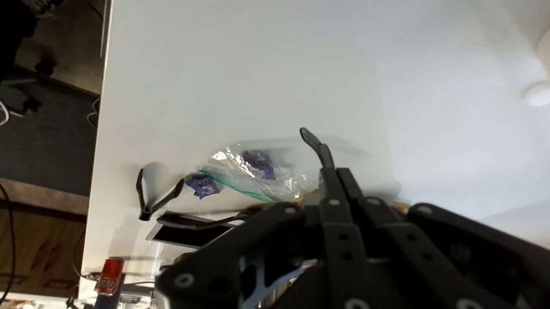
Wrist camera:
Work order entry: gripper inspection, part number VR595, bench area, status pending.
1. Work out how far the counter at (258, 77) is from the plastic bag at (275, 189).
26.1 cm
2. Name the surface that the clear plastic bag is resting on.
The white tabletop.
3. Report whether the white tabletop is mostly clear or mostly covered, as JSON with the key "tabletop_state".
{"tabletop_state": "mostly clear"}
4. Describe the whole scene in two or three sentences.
A black robotic gripper reaches in from the bottom of the view over a large white tabletop. Near the gripper are a clear plastic bag, crumpled purple pieces, a black V-shaped object and a small red item. Beyond the table's left edge, the floor and some cables are visible.
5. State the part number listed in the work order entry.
The part number listed is VR595.
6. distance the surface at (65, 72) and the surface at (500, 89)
Best guess: 193.5 cm.
